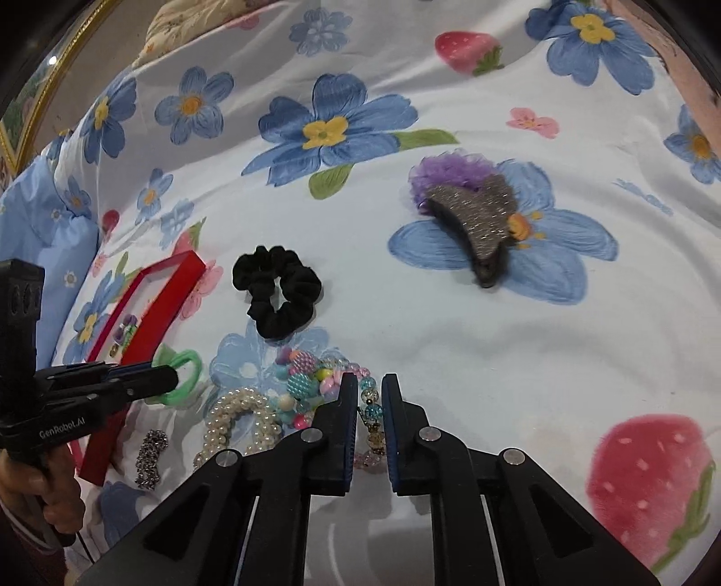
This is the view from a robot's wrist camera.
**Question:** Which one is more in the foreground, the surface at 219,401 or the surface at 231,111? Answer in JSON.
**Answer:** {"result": "surface at 219,401"}

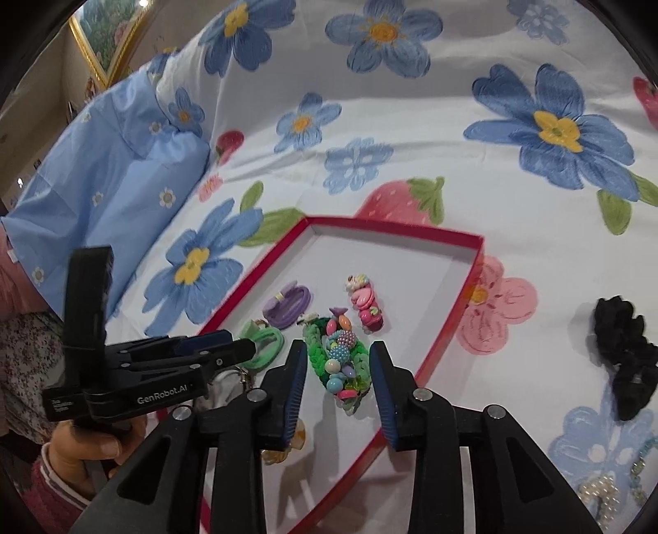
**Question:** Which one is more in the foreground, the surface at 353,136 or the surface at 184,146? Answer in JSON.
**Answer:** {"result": "surface at 353,136"}

